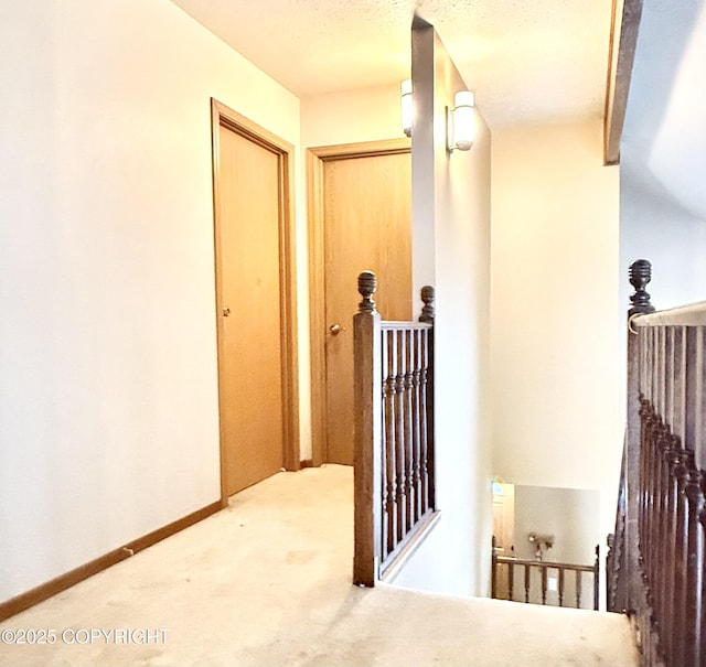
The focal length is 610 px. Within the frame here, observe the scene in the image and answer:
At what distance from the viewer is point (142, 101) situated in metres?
2.49

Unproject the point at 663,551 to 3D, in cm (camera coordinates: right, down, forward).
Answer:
(67, 47, 132)

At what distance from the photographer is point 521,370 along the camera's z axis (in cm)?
458

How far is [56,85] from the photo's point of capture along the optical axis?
6.88 ft

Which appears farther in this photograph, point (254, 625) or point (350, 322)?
point (350, 322)

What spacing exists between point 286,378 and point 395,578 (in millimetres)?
1709

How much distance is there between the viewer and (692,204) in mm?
4773

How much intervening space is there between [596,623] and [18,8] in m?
2.67

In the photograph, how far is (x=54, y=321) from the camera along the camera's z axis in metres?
2.07

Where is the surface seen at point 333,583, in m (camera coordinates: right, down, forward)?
(-0.07, 0.88, 2.16)

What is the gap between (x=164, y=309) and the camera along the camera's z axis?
103 inches

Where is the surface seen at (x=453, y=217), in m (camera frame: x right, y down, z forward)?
(0.54, -0.62, 3.28)

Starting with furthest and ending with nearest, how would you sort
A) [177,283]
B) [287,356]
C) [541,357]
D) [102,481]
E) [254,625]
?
[541,357]
[287,356]
[177,283]
[102,481]
[254,625]

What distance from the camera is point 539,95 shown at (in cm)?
377

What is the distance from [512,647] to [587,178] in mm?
3503

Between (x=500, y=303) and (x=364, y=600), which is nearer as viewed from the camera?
(x=364, y=600)

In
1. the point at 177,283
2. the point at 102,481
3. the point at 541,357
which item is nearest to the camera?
the point at 102,481

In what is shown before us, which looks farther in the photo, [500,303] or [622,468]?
[500,303]

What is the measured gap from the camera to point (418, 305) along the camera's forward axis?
2.94 m

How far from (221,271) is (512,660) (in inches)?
82.0

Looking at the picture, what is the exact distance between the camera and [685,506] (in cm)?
105

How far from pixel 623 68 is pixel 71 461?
2.72m

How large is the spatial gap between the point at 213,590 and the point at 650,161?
420 cm
